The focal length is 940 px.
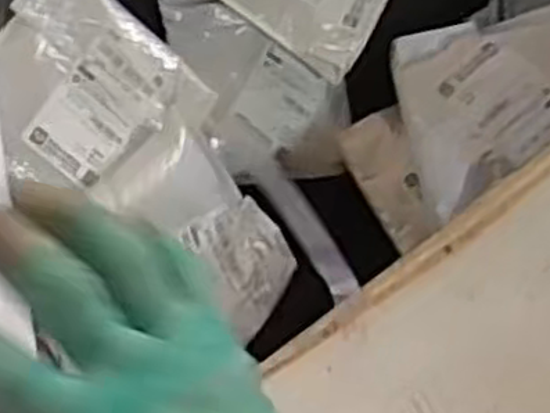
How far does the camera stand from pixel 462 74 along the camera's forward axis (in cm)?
91.9

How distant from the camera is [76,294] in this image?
0.985ft

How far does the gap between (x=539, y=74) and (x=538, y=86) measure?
0.012m

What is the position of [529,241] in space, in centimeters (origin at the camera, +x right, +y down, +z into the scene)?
(15.9, 2.1, 64.7)

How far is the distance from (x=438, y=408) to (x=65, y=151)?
33.3cm

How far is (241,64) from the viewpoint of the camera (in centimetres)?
86.6

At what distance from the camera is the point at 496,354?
0.624 meters

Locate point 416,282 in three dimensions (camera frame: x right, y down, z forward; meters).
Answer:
(0.086, 0.046, 0.628)

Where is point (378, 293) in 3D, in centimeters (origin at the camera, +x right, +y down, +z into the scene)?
(6.3, 5.4, 62.4)

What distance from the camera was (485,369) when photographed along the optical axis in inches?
24.38

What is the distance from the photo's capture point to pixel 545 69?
91.5cm

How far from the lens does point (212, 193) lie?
2.577ft

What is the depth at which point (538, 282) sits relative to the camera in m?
0.640

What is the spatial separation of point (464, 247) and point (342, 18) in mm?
322

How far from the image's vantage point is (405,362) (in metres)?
0.614
